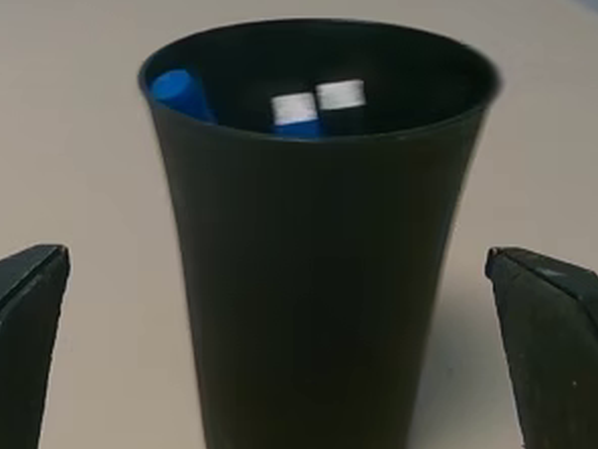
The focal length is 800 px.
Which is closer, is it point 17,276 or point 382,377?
point 17,276

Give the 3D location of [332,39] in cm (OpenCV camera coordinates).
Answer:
(0.9, -5.1, 21.9)

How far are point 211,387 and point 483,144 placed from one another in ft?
0.84

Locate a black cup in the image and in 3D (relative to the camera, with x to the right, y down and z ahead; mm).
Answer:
(320, 257), at (4, 7, 170)

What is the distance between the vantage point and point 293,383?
190 mm

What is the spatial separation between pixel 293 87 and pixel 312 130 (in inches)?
0.54

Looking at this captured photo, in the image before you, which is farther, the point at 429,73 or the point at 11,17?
the point at 11,17

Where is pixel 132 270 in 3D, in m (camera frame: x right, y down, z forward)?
(-0.065, 0.018, 0.307)

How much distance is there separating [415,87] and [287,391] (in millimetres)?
84

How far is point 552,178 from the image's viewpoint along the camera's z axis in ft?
1.27

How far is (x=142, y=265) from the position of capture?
30.9 centimetres

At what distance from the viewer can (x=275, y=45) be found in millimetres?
218

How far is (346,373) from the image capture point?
0.634 feet

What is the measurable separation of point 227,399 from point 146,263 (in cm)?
12.1

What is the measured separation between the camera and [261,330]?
182 millimetres

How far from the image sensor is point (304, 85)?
22.2cm

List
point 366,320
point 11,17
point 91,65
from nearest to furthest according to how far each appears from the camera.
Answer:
point 366,320, point 91,65, point 11,17

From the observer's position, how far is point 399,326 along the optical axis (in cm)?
19.7
